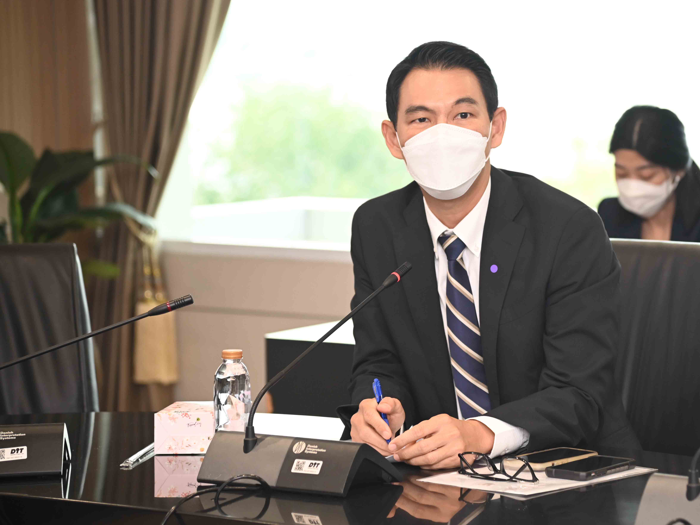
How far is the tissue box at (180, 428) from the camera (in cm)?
457.1
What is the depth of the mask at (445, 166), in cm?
465.0
